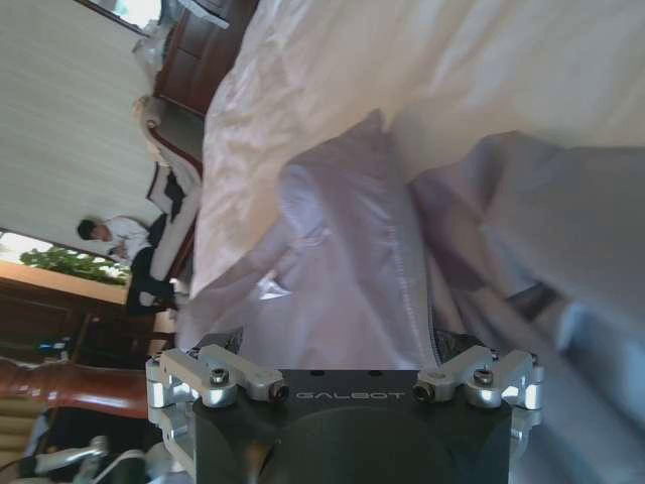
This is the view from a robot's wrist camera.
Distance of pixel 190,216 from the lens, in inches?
130.1
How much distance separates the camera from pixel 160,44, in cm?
273.5
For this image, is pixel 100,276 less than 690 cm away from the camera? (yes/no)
yes
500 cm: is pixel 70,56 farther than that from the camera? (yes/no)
no
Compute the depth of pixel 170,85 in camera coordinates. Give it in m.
2.868
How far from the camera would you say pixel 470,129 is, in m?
0.300
